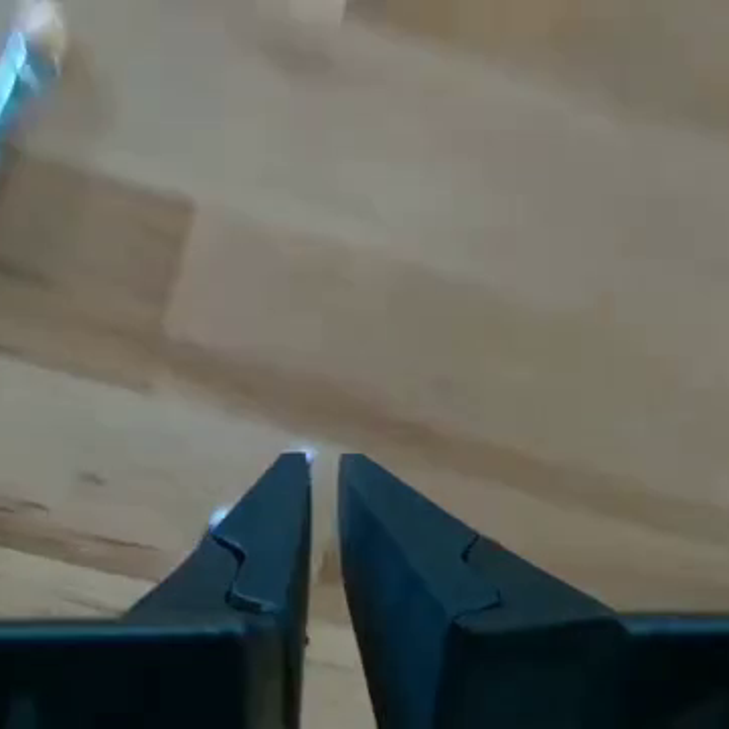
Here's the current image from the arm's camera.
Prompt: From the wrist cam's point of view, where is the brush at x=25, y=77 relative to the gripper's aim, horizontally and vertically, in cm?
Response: left 6.0 centimeters, up 6.4 centimeters

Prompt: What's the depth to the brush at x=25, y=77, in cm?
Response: 13.3 centimeters

